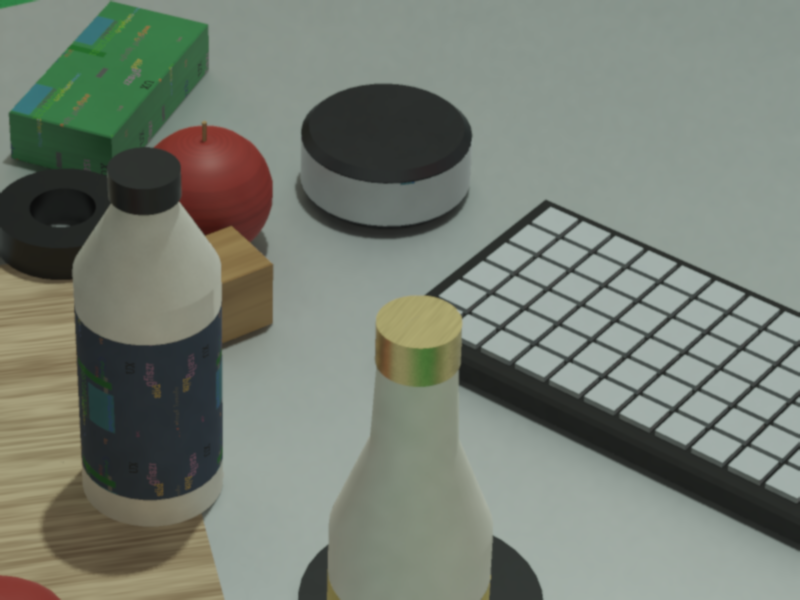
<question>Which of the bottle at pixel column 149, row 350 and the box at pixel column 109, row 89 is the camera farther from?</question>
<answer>box</answer>
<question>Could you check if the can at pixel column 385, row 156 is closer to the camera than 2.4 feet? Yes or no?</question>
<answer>No.</answer>
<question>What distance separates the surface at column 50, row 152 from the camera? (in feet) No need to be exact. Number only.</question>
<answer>5</answer>
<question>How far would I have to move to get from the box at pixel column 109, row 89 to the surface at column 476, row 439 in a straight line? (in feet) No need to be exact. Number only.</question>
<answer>1</answer>
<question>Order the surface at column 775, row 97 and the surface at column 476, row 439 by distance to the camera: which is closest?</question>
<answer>surface at column 476, row 439</answer>
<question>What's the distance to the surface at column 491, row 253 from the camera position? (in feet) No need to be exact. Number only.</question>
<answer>5</answer>
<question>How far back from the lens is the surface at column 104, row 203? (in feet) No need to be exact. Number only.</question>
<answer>5</answer>
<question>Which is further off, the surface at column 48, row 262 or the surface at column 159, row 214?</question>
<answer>surface at column 48, row 262</answer>
